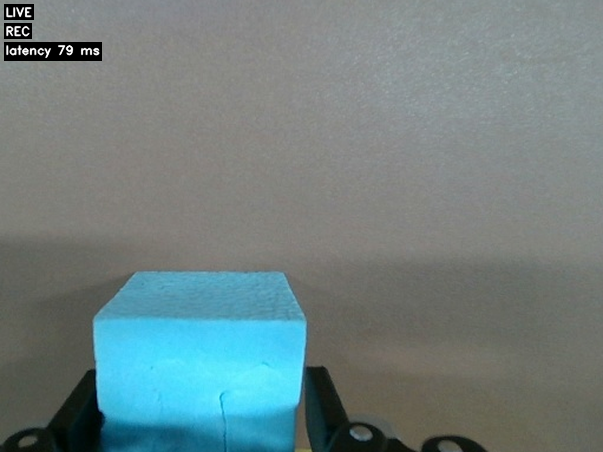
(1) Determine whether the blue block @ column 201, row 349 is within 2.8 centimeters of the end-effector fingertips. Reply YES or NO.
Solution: NO
